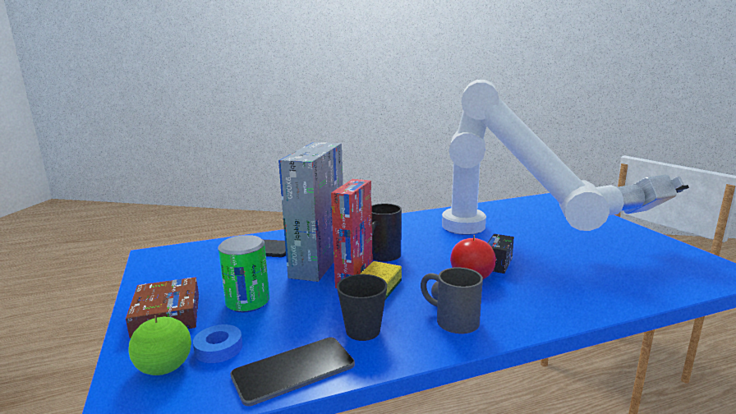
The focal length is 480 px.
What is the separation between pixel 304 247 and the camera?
86.8 cm

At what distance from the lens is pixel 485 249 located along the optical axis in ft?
2.779

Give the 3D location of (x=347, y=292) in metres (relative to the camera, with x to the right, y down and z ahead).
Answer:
(-0.031, 0.131, 0.733)

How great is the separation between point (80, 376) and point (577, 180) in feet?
6.865

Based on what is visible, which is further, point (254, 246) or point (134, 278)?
point (134, 278)

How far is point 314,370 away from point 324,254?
11.96 inches

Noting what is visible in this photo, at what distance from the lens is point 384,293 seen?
689mm

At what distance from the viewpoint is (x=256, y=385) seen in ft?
1.982

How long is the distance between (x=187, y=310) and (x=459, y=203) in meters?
0.621

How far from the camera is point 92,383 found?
2.056 ft

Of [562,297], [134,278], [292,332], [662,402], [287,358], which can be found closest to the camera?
[287,358]

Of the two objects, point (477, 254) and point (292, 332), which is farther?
point (477, 254)

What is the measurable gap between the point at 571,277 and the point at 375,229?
375 mm

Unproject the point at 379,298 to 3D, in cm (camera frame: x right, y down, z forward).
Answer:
(1.6, 13.0, 68.2)

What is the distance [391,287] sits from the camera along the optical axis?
835mm

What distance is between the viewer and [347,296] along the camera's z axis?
2.219 ft

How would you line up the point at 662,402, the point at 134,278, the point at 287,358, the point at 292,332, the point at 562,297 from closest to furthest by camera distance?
the point at 287,358 → the point at 292,332 → the point at 562,297 → the point at 134,278 → the point at 662,402

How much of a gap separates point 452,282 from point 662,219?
151.7 cm

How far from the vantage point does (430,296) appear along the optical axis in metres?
0.771

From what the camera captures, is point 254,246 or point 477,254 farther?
point 477,254

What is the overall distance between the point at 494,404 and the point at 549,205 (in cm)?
93.2

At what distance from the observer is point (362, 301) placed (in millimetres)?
673

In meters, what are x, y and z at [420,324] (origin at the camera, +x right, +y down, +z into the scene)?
(0.081, 0.183, 0.743)
